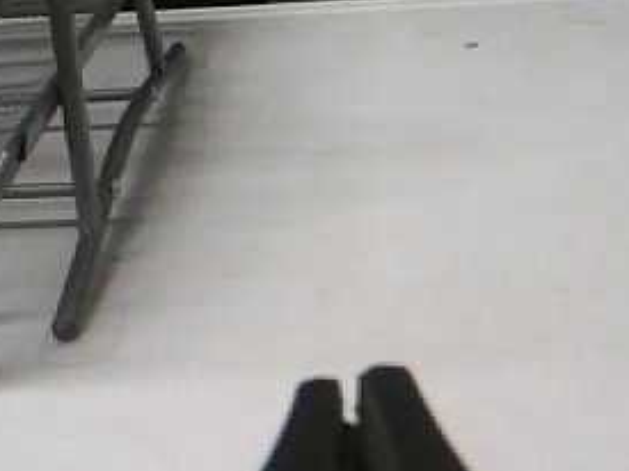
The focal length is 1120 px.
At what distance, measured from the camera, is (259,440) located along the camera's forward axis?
1.272 ft

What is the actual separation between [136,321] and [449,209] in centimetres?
14.9

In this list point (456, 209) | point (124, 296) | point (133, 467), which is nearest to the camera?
point (133, 467)

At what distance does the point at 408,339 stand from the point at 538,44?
286 millimetres

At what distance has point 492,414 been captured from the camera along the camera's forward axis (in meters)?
0.389

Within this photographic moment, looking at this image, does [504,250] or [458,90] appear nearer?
[504,250]

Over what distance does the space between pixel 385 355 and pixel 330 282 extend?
5.3 cm

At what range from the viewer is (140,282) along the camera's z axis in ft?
1.557

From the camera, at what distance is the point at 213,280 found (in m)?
0.471

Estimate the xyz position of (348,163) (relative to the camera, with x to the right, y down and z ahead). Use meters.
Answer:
(0.017, -0.035, 0.549)

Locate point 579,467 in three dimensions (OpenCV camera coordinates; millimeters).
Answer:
(85, 74, 365)

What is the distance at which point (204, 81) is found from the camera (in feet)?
2.111

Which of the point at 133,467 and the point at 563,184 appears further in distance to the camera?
the point at 563,184

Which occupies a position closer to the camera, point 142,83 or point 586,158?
point 586,158

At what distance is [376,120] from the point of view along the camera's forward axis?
0.587m

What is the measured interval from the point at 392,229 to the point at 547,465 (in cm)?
15.4

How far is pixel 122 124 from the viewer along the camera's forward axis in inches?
21.72

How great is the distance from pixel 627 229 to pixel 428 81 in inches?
7.04

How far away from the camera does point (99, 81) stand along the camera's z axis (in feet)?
2.072

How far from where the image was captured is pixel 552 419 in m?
0.384

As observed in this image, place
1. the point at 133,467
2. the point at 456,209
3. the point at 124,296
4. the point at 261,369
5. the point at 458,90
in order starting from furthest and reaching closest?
the point at 458,90
the point at 456,209
the point at 124,296
the point at 261,369
the point at 133,467

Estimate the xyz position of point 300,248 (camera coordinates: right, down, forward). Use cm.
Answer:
(-0.6, 0.5, 48.8)

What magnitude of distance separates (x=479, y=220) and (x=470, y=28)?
0.221m
